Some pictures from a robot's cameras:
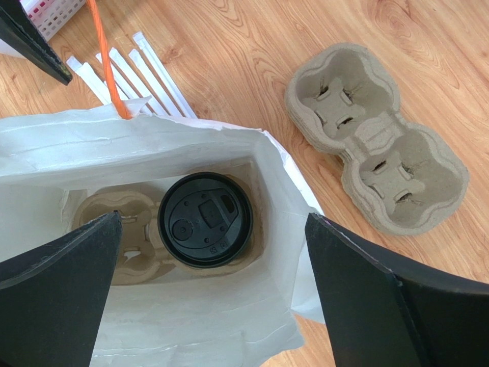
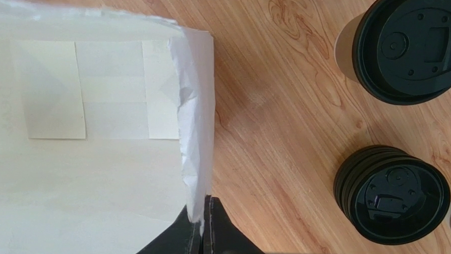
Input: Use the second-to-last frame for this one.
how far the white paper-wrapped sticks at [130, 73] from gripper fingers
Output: 13.7 inches
